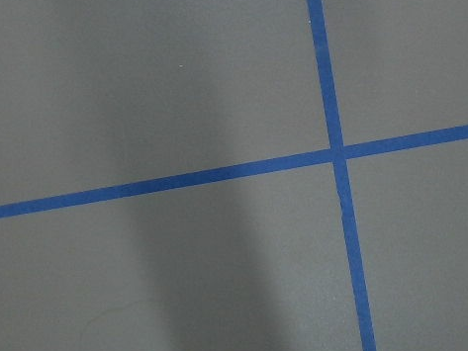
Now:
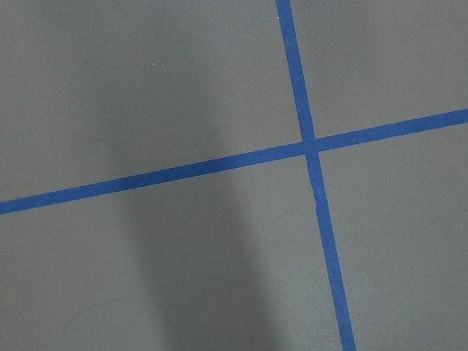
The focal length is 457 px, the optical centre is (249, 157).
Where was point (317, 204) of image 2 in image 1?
[343, 212]
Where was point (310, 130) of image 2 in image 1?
[338, 137]
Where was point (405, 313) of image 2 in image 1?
[429, 324]
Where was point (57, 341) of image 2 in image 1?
[76, 343]
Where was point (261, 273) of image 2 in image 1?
[284, 280]
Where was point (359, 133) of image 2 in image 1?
[389, 142]
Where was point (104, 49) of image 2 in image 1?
[130, 49]
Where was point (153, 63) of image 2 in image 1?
[180, 65]
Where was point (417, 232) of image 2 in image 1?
[444, 243]
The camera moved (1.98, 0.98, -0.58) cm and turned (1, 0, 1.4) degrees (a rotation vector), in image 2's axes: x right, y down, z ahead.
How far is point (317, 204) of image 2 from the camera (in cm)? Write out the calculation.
Same point in image 1: (343, 212)
Lens distortion: small
With the camera's turn undone = (343, 212) rotated by (-1, 0, -1.4) degrees = (345, 218)
Disparity in x = 345 − 317 = 28 px
Pixels from centre = 345 − 249 = 96 px
Depth = (focal length × move right − pixels from centre × move ahead) ÷ disparity = (457 × 1.98 − 96 × (-0.58)) ÷ 28 = (904.86 − (-55.68)) ÷ 28 = 960.54 ÷ 28 = 34.3 cm
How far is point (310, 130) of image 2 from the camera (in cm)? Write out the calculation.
Same point in image 1: (338, 137)
Lens distortion: small
With the camera's turn undone = (338, 137) rotated by (-1, 0, -1.4) degrees = (338, 143)
Disparity in x = 338 − 310 = 28 px
Pixels from centre = 338 − 249 = 89 px
Depth = (focal length × move right − pixels from centre × move ahead) ÷ disparity = (457 × 1.98 − 89 × (-0.58)) ÷ 28 = (904.86 − (-51.62)) ÷ 28 = 956.48 ÷ 28 = 34.2 cm
